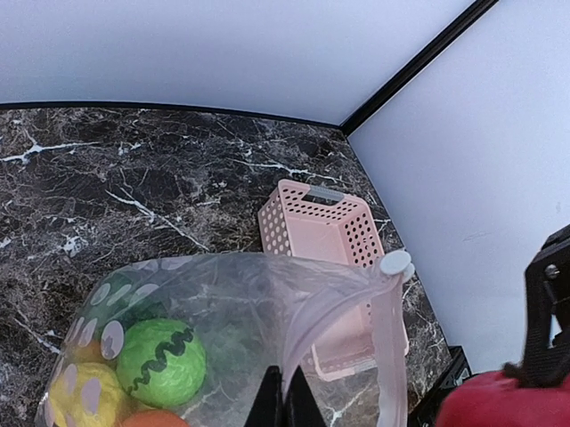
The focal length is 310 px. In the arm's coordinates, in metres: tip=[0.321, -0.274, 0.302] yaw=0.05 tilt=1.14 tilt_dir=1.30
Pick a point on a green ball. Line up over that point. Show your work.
Green ball: at (161, 364)
Spot straight below the gripper: (168, 387)
Gap right in the picture ≈ -0.007 m
Gap up in the picture ≈ 0.016 m
Picture right, in the arm's axes = (cos(yaw), sin(yaw)) = (cos(0.05), sin(0.05)) = (0.999, 0.050)
Picture up, in the arm's axes = (-sin(yaw), cos(yaw)) = (-0.050, 0.999)
Move = gap right * picture right + gap up * picture up = -0.007 * (0.999, 0.050) + 0.016 * (-0.050, 0.999) = (-0.008, 0.016) m
Target = tip + move = (0.321, -0.274) + (-0.008, 0.016) = (0.313, -0.258) m
Length of the move = sqrt((-0.008)^2 + 0.016^2) = 0.018 m
Lined up to begin with (within 0.02 m)? 0.018 < 0.02, so yes
